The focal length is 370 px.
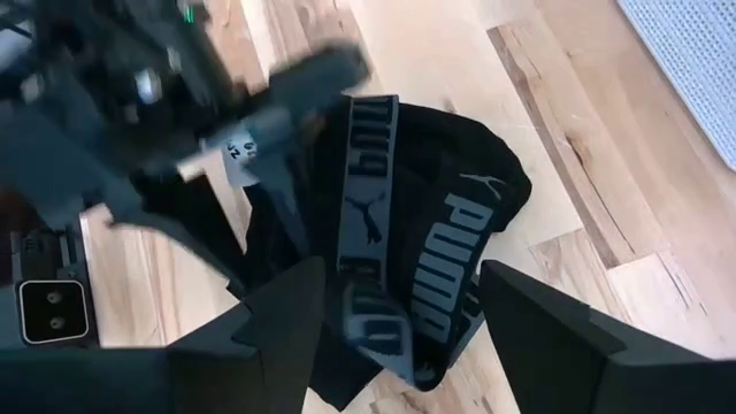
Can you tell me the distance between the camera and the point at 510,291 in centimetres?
8.7

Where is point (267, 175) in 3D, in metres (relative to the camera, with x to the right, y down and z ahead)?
(-0.049, -0.016, 0.177)

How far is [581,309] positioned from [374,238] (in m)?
0.146

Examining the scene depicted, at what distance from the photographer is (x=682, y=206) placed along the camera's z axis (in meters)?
0.244

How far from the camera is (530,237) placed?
0.833ft

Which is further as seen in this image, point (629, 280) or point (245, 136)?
point (629, 280)

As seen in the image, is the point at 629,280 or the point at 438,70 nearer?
the point at 629,280

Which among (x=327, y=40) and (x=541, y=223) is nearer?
(x=541, y=223)

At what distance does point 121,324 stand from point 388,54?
295 mm

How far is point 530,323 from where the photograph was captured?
79 mm

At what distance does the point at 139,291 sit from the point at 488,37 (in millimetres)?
335

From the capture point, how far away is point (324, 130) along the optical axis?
235mm

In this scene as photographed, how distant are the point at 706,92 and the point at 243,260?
1.013ft

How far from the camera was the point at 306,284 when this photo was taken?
0.084m

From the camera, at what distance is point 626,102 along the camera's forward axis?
26.3cm

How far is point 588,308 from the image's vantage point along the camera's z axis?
0.074m

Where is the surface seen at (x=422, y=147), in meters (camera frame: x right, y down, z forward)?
(0.035, -0.040, 0.243)
